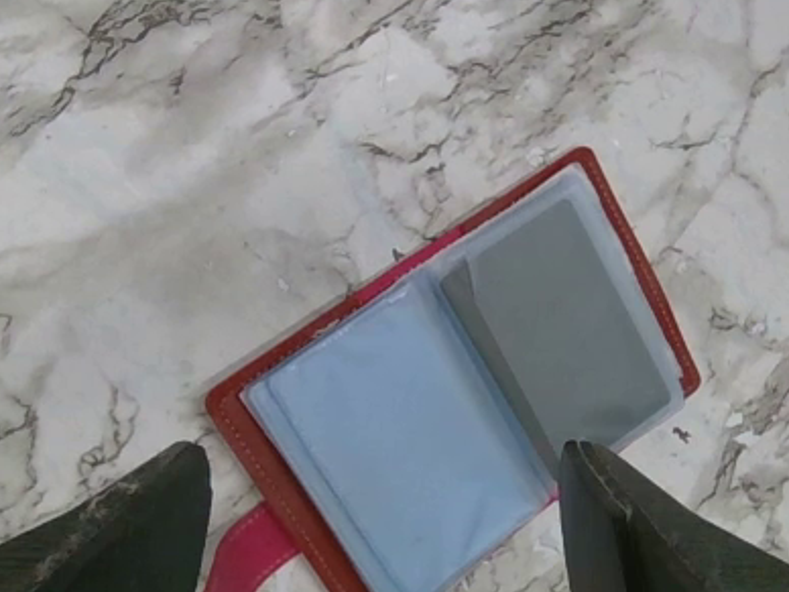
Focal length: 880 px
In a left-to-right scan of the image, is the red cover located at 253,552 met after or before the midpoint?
Before
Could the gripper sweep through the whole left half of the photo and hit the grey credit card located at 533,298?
No
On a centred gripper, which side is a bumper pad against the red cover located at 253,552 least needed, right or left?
Right
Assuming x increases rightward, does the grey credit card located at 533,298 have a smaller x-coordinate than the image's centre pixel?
No
